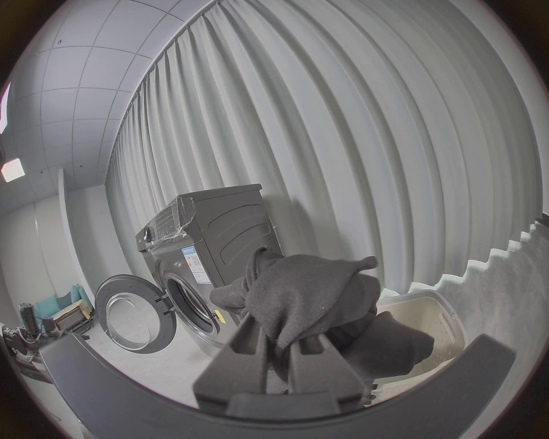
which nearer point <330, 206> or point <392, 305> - Point <392, 305>.
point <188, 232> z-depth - 333 mm.
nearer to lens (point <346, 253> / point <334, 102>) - Point <334, 102>.
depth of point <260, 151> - 788 mm.
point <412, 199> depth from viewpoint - 567 mm.
